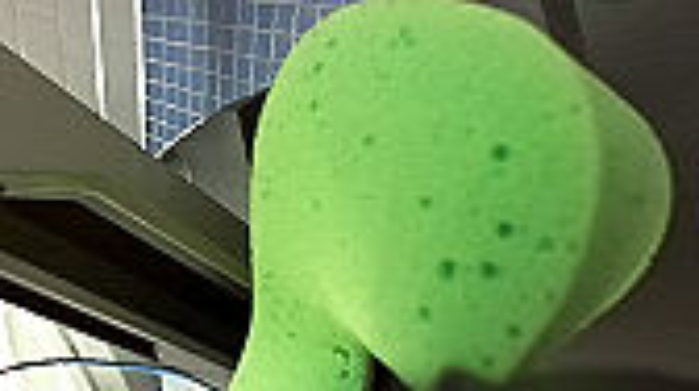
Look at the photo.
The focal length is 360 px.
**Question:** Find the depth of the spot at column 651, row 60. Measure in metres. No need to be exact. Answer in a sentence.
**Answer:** From the lens, the spot at column 651, row 60 is about 0.22m away.

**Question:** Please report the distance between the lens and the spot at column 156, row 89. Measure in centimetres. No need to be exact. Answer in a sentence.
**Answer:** The spot at column 156, row 89 is at a depth of 98cm.

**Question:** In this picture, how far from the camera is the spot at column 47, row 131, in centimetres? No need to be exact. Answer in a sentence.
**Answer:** The range from the camera to the spot at column 47, row 131 is 16cm.

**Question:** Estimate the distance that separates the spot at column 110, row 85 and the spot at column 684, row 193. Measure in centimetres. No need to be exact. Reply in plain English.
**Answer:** Straight-line distance, the spot at column 110, row 85 to the spot at column 684, row 193: 115cm.

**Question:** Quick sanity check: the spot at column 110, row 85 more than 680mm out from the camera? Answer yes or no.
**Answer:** Yes

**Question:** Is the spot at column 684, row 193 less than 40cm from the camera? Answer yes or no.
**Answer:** Yes

